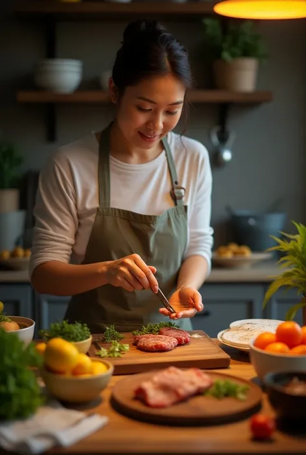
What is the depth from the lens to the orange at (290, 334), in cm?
177.0
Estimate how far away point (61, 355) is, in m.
1.656
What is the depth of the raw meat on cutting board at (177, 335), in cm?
196.9
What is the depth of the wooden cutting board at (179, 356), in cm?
186.7
